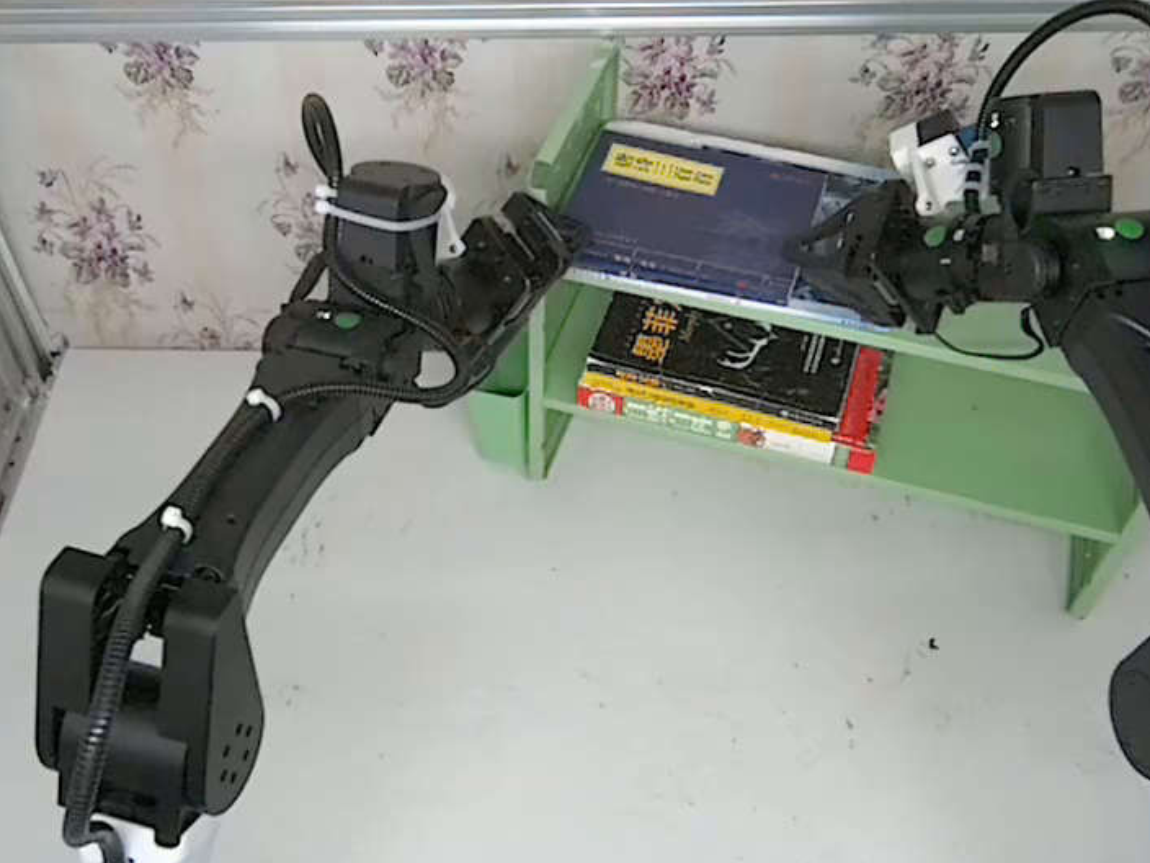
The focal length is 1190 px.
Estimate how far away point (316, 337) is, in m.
0.705
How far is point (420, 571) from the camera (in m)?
1.069
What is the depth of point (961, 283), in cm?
77.0
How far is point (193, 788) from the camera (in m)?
0.567
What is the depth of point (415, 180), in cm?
74.6
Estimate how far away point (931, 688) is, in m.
1.000
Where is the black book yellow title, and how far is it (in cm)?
(686, 347), 99.6 cm
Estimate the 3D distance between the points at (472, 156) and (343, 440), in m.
0.516
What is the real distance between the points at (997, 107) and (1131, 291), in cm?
16.0
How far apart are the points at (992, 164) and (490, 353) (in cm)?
38.1
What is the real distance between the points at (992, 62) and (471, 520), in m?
0.626
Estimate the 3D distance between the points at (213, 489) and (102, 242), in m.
0.704
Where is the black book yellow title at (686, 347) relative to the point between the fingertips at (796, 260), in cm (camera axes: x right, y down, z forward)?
-7.0, 5.3, 11.1
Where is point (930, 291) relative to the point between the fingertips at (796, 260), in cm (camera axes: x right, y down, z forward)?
7.0, 3.7, -9.5
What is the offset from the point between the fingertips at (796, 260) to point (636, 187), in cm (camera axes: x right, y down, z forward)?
-11.5, -6.8, 5.9
